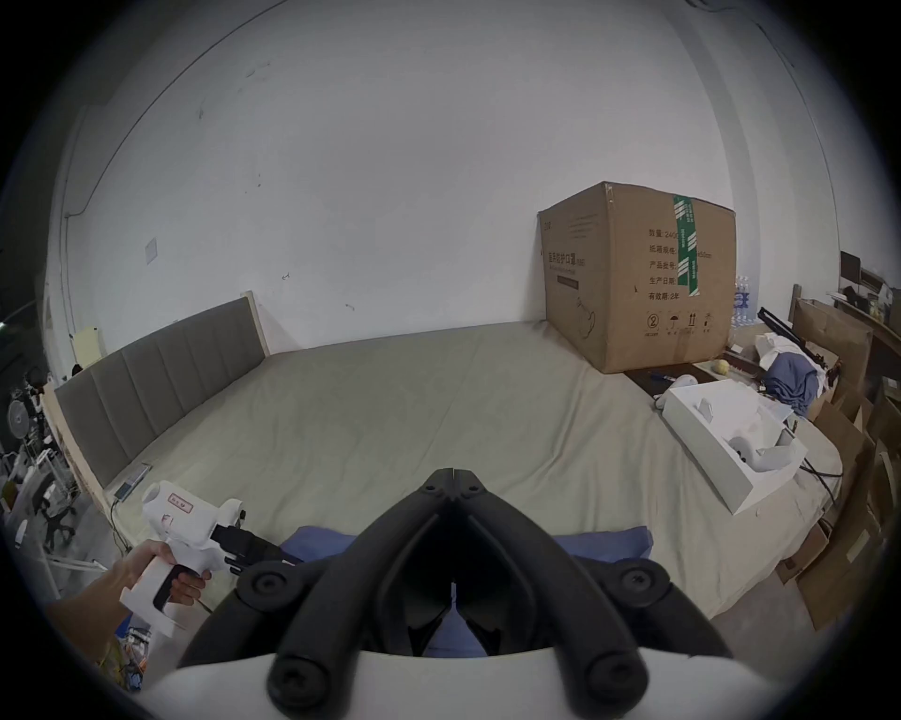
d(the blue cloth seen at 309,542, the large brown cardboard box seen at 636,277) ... 85.4 centimetres.
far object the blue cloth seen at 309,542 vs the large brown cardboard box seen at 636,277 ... The large brown cardboard box.
